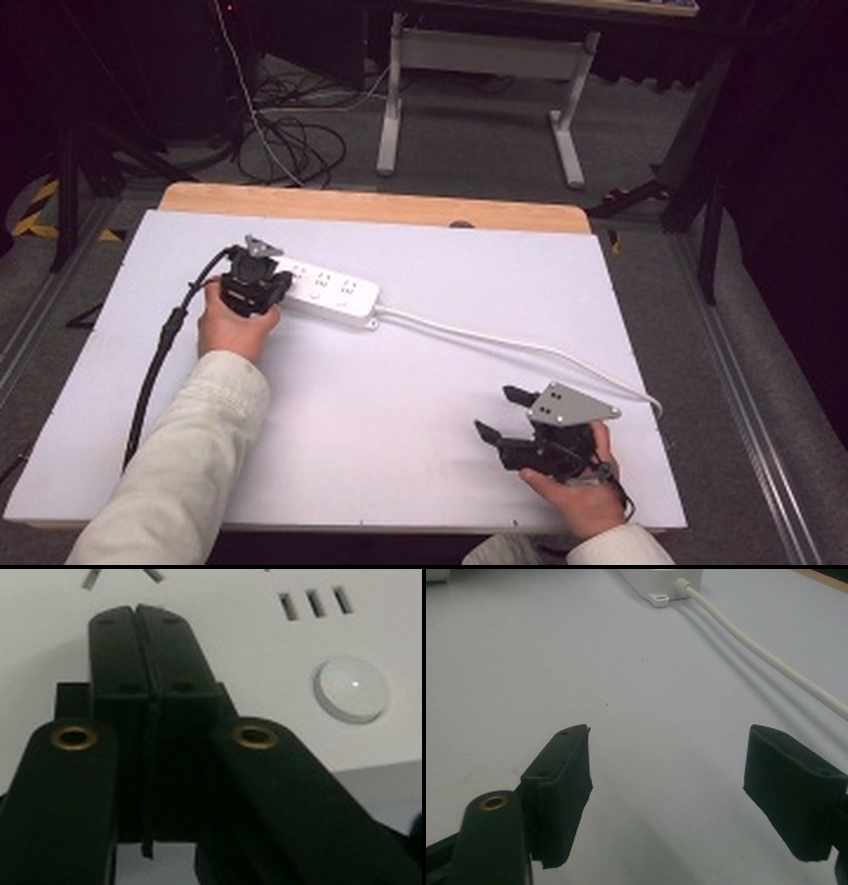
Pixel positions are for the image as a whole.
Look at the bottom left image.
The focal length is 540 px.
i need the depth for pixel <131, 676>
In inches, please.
3.3 in.
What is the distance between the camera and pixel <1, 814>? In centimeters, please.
6.0 cm.
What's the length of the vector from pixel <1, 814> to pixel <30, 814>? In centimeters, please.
0.3 cm.
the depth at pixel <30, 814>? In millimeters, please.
61 mm.
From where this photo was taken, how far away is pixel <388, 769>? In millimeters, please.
117 mm.
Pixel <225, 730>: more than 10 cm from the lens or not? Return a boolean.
False
